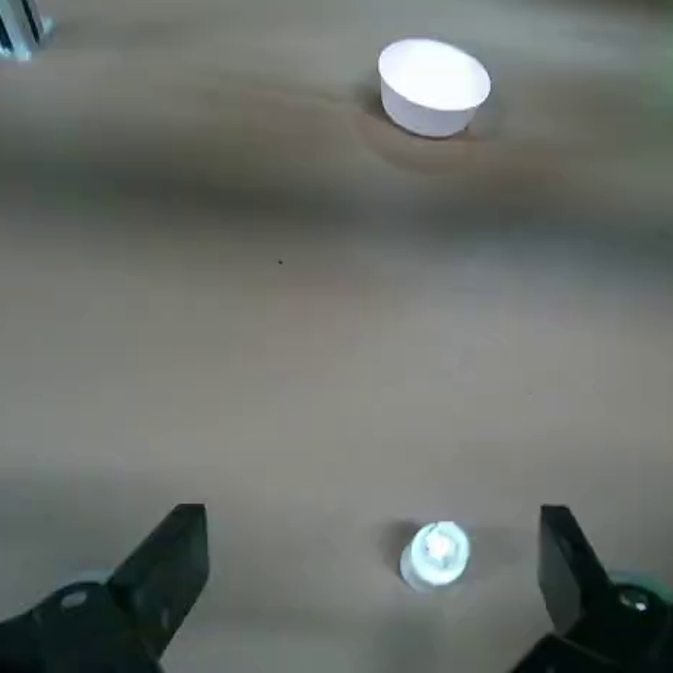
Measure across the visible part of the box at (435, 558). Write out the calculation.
Physical span ≈ 3.9 cm
Edge pixels: (435, 521), (435, 589)
Apparent span = 589 − 521 = 68 px
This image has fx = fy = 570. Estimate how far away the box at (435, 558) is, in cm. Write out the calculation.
Distance = focal length × physical span / apparent span = 570 × 3.9 / 68 = 32.7 cm
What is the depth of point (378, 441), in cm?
40.5
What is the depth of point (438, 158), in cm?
58.8
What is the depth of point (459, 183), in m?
0.573
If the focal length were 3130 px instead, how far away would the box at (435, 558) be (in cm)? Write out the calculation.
Distance = focal length × physical span / apparent span = 3130 × 3.9 / 68 = 179.5 cm
